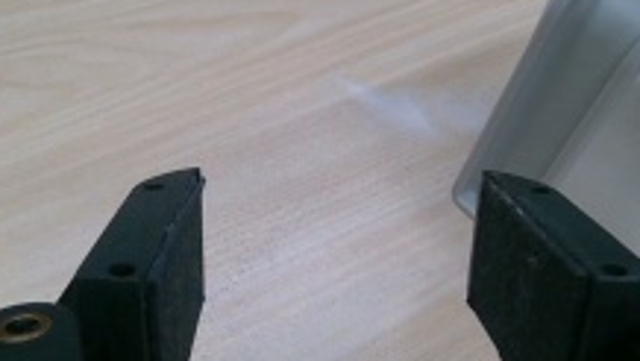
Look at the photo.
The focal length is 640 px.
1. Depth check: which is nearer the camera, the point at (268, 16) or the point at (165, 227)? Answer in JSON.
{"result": "point at (165, 227)"}
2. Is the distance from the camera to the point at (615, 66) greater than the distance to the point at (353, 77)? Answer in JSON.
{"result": false}
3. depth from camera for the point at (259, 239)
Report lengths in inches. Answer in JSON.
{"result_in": 7.3}
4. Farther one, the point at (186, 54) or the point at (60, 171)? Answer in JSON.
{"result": "point at (186, 54)"}
